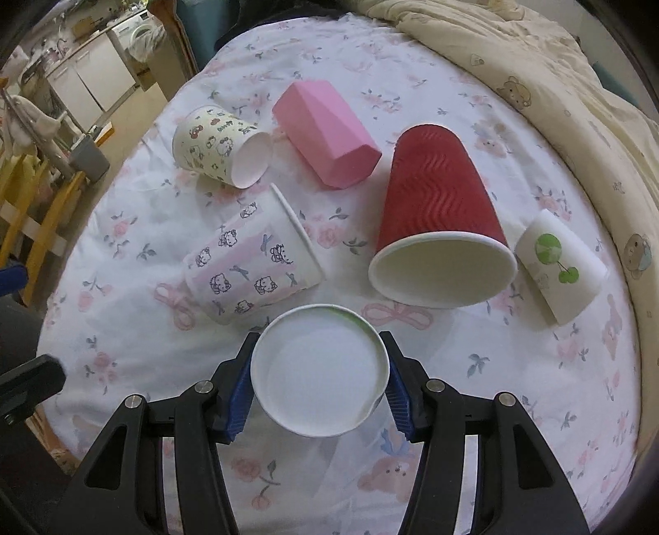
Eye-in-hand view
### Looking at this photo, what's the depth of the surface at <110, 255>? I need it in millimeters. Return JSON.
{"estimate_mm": 186}

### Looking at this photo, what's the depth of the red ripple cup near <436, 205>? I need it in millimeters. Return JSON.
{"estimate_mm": 111}

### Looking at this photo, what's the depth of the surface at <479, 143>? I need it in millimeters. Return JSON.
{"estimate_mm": 227}

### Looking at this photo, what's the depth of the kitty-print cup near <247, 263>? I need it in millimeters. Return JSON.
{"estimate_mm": 125}

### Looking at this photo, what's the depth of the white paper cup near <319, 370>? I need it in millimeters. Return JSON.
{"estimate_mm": 86}

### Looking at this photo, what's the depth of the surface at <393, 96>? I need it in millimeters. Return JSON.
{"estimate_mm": 259}

